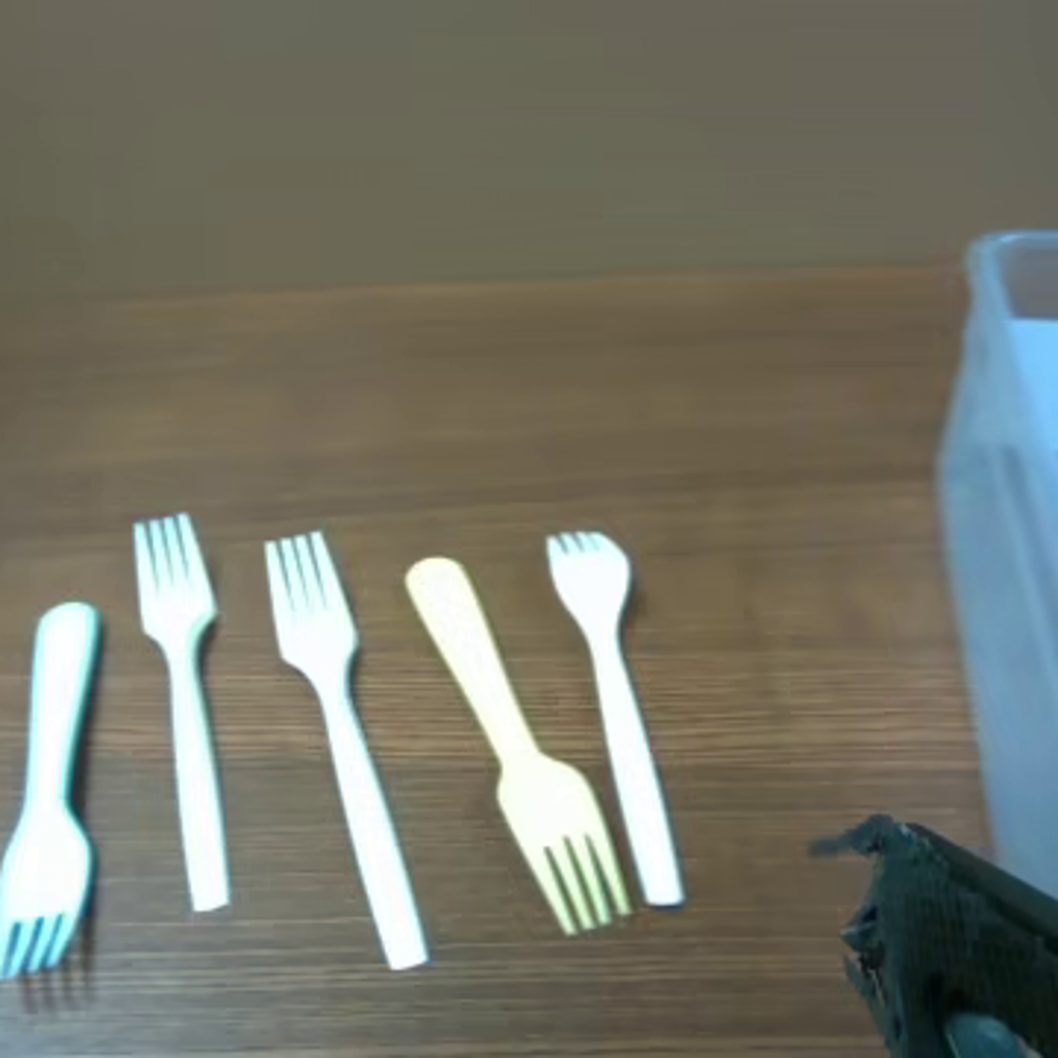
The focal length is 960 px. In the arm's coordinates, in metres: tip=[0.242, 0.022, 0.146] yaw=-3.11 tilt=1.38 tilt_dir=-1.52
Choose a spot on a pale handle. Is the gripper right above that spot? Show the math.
Pale handle: pixel (436, 577)
Where the gripper would land: below the image
Gap right in the image ≈ -0.003 m
Gap up in the image ≈ 0.231 m
Image right, in the arm's axes = (cos(yaw), sin(yaw)) = (cos(-3.11), sin(-3.11)) = (-1.000, -0.032)
Image up, in the arm's axes = (-sin(yaw), cos(yaw)) = (0.032, -1.000)
Move = gap right × image right + gap up × image up = -0.003 × (-1.000, -0.032) + 0.231 × (0.032, -1.000) = (0.010, -0.231) m
Target = tip + move = (0.242, 0.022) + (0.010, -0.231) = (0.252, -0.209) m
Distance to move = √(0.010² + (-0.231)²) = 0.231 m
Lined up (within 0.02 m)? 0.231 ≥ 0.02, so no
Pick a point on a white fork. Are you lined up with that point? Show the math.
White fork: pixel (174, 589)
Where the gripper would land: below the image
Gap right in the image ≈ -0.108 m
Gap up in the image ≈ 0.235 m
Image right, in the arm's axes = (cos(yaw), sin(yaw)) = (cos(-3.11), sin(-3.11)) = (-1.000, -0.032)
Image up, in the arm's axes = (-sin(yaw), cos(yaw)) = (0.032, -1.000)
Move = gap right × image right + gap up × image up = -0.108 × (-1.000, -0.032) + 0.235 × (0.032, -1.000) = (0.116, -0.232) m
Target = tip + move = (0.242, 0.022) + (0.116, -0.232) = (0.358, -0.210) m
Distance to move = √(0.116² + (-0.232)²) = 0.259 m
Lined up (within 0.02 m)? 0.259 ≥ 0.02, so no
